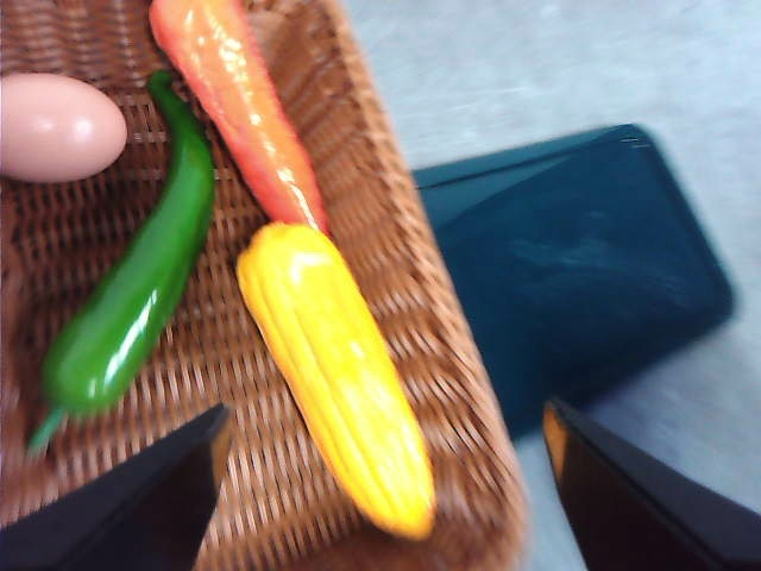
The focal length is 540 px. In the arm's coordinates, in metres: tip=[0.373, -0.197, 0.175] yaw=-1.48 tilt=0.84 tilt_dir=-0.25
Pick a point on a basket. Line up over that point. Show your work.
Basket: pixel (283, 516)
Going straight down, the gripper lands at: (286, 472)
Gap right in the picture ≈ 0.000 m
Gap up in the picture ≈ -0.018 m
Picture right, in the arm's axes = (cos(yaw), sin(yaw)) = (cos(-1.48), sin(-1.48)) = (0.091, -0.996)
Picture up, in the arm's axes = (-sin(yaw), cos(yaw)) = (0.996, 0.091)
Move = gap right · picture right + gap up · picture up = 0.000 · (0.091, -0.996) + (-0.018) · (0.996, 0.091) = (-0.018, -0.002) m
Target = tip + move = (0.373, -0.197) + (-0.018, -0.002) = (0.355, -0.199) m
Distance to move = √((-0.018)² + (-0.002)²) = 0.018 m
Lined up before the move (within 0.02 m)? 0.018 < 0.02, so yes
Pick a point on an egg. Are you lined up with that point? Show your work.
Egg: pixel (62, 127)
Going straight down, the gripper lands at: (286, 472)
Gap right in the picture ≈ -0.107 m
Gap up in the picture ≈ 0.124 m
Picture right, in the arm's axes = (cos(yaw), sin(yaw)) = (cos(-1.48), sin(-1.48)) = (0.091, -0.996)
Picture up, in the arm's axes = (-sin(yaw), cos(yaw)) = (0.996, 0.091)
Move = gap right · picture right + gap up · picture up = -0.107 · (0.091, -0.996) + 0.124 · (0.996, 0.091) = (0.114, 0.118) m
Target = tip + move = (0.373, -0.197) + (0.114, 0.118) = (0.487, -0.079) m
Distance to move = √(0.114² + 0.118²) = 0.164 m
Lined up (within 0.02 m)? 0.164 ≥ 0.02, so no
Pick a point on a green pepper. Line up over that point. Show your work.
Green pepper: pixel (93, 359)
Going straight down, the gripper lands at: (286, 472)
Gap right in the picture ≈ -0.079 m
Gap up in the picture ≈ 0.033 m
Picture right, in the arm's axes = (cos(yaw), sin(yaw)) = (cos(-1.48), sin(-1.48)) = (0.091, -0.996)
Picture up, in the arm's axes = (-sin(yaw), cos(yaw)) = (0.996, 0.091)
Move = gap right · picture right + gap up · picture up = -0.079 · (0.091, -0.996) + 0.033 · (0.996, 0.091) = (0.026, 0.082) m
Target = tip + move = (0.373, -0.197) + (0.026, 0.082) = (0.399, -0.115) m
Distance to move = √(0.026² + 0.082²) = 0.086 m
Lined up before the move (within 0.02 m)? 0.086 ≥ 0.02, so no
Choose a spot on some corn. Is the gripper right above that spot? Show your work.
Corn: pixel (302, 296)
Going straight down, the gripper lands at: (286, 472)
Gap right in the picture ≈ -0.007 m (as if seen from straight overhead; perspective puts the point's pixel right of the landing spot)
Gap up in the picture ≈ 0.062 m
Picture right, in the arm's axes = (cos(yaw), sin(yaw)) = (cos(-1.48), sin(-1.48)) = (0.091, -0.996)
Picture up, in the arm's axes = (-sin(yaw), cos(yaw)) = (0.996, 0.091)
Move = gap right · picture right + gap up · picture up = -0.007 · (0.091, -0.996) + 0.062 · (0.996, 0.091) = (0.061, 0.013) m
Target = tip + move = (0.373, -0.197) + (0.061, 0.013) = (0.434, -0.184) m
Distance to move = √(0.061² + 0.013²) = 0.062 m
Lined up (within 0.02 m)? 0.062 ≥ 0.02, so no
